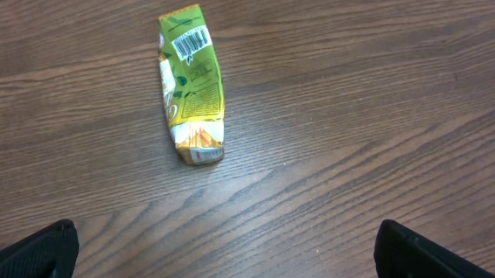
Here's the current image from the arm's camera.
### What up/down adjustment of the end effector, in its own frame, centers it on the green packet? Measure in m.
up by 0.004

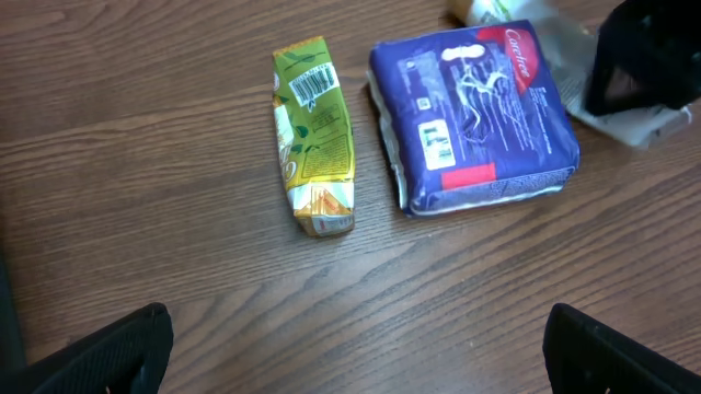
### What up/down adjustment of the end effector, in its own frame, centers it on the pack? Measure in m.
up by 0.020

